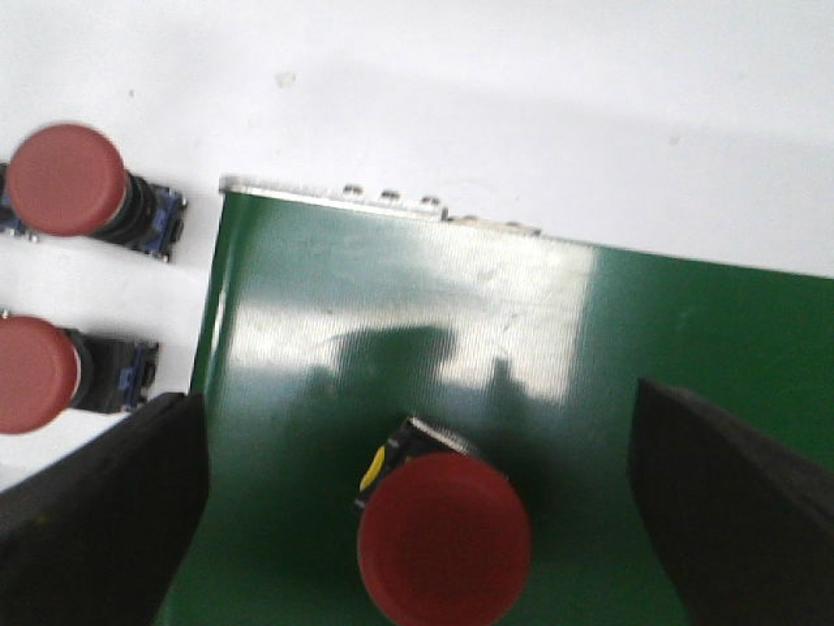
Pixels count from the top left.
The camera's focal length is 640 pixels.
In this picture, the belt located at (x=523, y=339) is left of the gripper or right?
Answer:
right
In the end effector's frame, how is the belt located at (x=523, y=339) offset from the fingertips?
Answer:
38 millimetres to the right, then 22 millimetres down, then 101 millimetres forward
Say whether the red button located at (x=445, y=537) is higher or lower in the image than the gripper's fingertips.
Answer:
lower
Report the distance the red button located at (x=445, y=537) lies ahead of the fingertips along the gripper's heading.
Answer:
18 millimetres
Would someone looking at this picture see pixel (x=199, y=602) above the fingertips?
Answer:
no
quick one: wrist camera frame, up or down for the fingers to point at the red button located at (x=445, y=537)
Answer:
down
